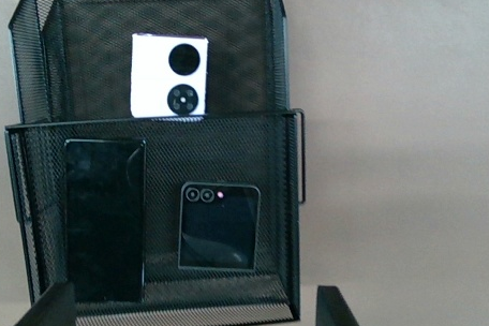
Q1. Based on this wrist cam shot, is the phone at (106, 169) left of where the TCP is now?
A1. yes

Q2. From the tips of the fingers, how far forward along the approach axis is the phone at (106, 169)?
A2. approximately 206 mm

